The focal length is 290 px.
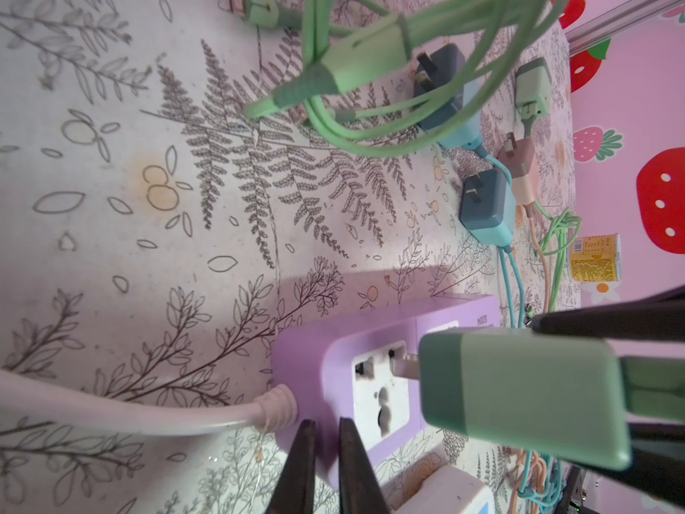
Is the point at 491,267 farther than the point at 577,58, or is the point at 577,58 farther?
the point at 577,58

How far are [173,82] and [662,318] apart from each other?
0.487 feet

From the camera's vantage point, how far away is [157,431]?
78 mm

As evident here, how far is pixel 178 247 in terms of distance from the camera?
92mm

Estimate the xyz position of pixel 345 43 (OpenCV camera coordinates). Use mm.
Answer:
(1, -53, 79)

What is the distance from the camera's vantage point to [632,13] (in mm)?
586

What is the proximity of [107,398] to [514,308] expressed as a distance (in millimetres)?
351

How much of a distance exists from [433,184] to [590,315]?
0.475 feet

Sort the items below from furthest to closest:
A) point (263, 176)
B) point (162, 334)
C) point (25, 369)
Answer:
point (263, 176), point (162, 334), point (25, 369)

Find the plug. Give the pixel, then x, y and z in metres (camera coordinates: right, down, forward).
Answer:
(520,391), at (0.044, 0.031, 0.072)

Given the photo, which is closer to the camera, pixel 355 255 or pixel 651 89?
pixel 355 255

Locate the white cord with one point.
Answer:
[109, 416]

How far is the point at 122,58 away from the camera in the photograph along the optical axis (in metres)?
0.085

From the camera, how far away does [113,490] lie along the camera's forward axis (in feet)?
0.248

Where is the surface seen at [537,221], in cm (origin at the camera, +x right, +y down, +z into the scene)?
(25.7, -4.3, 39.7)

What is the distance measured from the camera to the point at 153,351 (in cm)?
8.5

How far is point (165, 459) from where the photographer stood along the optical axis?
3.35 inches

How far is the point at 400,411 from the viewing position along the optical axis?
11.8 centimetres

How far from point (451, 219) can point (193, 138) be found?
18.6 centimetres
